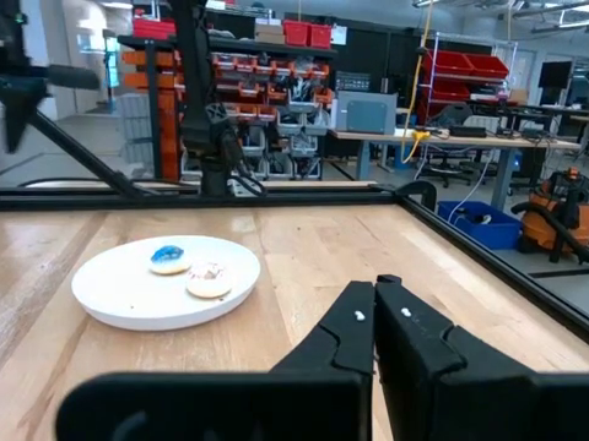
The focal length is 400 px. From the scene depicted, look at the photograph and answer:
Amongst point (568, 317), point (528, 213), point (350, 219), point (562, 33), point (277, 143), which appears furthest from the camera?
point (562, 33)

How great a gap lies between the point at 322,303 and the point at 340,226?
0.258m

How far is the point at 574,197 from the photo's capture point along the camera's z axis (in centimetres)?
244.2

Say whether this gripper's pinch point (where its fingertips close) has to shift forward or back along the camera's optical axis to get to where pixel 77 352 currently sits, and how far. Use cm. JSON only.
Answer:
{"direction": "forward", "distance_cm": 25.8}

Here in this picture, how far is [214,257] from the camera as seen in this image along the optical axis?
1.693 feet

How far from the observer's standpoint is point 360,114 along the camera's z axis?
90.65 inches

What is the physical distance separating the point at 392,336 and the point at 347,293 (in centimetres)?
1.6

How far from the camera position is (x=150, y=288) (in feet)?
1.493

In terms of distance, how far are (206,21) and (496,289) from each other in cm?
58.9

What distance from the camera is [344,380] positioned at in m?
0.035

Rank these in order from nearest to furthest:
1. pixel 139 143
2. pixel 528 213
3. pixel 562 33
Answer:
1. pixel 528 213
2. pixel 139 143
3. pixel 562 33

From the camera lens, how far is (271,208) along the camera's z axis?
0.761 m

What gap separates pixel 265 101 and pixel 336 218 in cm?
183.3

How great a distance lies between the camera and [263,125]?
7.762ft

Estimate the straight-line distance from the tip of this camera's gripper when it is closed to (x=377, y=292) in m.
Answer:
0.016

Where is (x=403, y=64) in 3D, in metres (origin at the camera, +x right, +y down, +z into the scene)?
(1.057, -1.517, 3.748)

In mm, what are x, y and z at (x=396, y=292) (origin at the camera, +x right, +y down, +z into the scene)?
(24, 17, 92)

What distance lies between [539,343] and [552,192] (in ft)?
8.899

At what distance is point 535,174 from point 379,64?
5.926 ft

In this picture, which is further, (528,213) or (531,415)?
(528,213)

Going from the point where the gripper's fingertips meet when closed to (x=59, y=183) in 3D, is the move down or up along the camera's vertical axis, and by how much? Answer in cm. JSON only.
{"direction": "up", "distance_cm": 9.5}

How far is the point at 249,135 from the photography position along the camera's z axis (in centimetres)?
239.7

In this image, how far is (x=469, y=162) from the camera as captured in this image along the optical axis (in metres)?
3.835

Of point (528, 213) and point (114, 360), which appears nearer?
point (114, 360)

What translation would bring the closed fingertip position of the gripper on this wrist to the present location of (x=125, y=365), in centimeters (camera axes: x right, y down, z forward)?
(-16.3, 10.4, 24.1)

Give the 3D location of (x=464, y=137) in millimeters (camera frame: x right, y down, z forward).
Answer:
(1150, -560, 2573)

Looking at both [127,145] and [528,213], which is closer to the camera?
[528,213]
